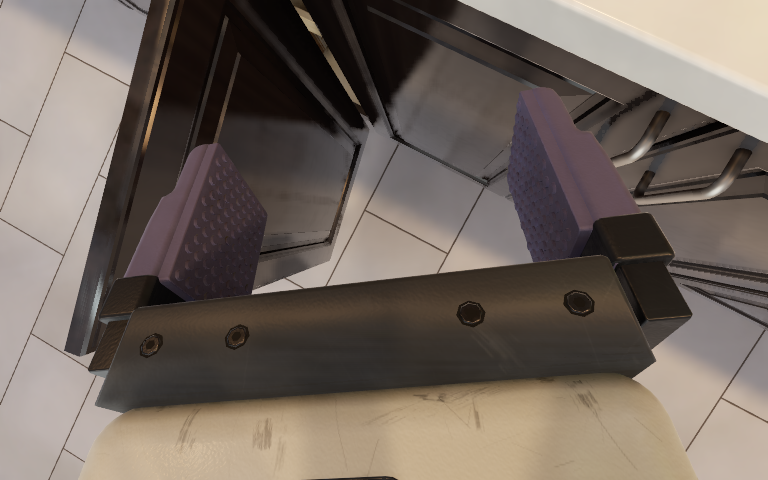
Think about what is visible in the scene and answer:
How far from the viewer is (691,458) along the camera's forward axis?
3.434ft

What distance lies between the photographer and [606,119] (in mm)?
327

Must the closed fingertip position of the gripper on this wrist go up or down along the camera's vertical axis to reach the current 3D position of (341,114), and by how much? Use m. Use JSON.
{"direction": "up", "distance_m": 0.228}

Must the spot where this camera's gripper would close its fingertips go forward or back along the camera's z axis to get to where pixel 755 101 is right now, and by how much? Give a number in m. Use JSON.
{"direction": "forward", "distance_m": 0.057}

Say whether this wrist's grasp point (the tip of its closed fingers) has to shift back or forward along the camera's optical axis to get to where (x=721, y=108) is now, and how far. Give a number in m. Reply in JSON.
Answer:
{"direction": "forward", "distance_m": 0.074}

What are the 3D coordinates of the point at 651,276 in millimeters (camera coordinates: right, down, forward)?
(50, 7, 68)

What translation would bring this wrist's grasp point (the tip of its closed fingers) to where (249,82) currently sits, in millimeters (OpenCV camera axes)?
(-145, -147, 275)

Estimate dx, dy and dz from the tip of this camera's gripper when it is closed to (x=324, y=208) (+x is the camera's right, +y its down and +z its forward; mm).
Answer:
(-133, -45, 710)

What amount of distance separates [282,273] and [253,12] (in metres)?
0.45

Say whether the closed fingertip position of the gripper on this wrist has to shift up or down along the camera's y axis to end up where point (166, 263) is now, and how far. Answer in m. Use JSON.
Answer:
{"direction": "down", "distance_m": 0.033}

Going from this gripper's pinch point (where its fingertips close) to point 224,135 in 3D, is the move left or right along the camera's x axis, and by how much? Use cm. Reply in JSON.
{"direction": "left", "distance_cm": 16.7}

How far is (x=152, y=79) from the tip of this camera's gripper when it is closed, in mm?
255

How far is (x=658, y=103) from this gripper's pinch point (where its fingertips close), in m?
0.26

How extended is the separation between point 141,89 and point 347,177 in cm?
70.5

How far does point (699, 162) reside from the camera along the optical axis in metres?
0.32

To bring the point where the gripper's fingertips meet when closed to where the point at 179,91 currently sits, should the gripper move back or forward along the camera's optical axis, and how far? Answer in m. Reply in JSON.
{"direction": "forward", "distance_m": 0.181}

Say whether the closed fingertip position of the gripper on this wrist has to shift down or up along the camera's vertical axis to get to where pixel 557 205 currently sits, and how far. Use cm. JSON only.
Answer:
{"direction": "down", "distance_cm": 1.9}

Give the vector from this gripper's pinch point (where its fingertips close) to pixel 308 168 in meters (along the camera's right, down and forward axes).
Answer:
(-0.133, -0.102, 0.532)

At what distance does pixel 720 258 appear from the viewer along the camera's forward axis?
21.75 inches

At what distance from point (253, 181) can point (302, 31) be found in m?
0.21
